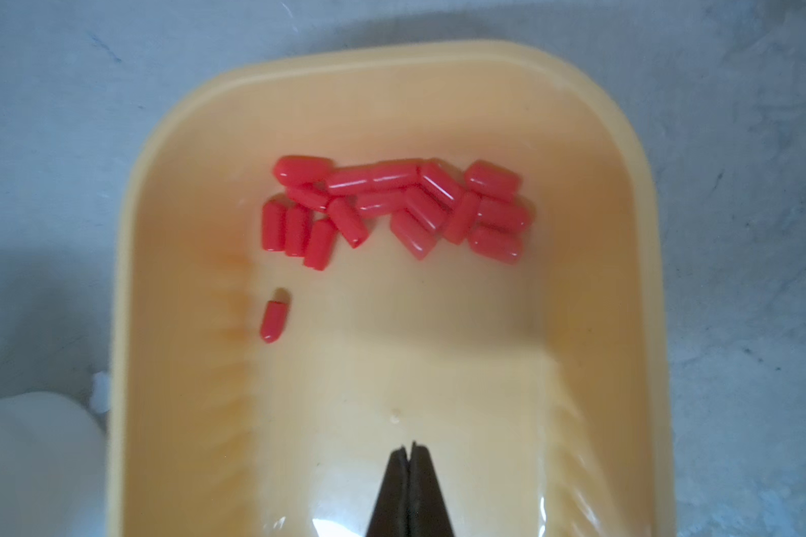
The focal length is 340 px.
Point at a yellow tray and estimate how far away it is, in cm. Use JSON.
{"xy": [500, 363], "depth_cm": 15.4}
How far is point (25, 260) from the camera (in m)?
0.20
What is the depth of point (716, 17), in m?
0.15
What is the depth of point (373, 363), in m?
0.16
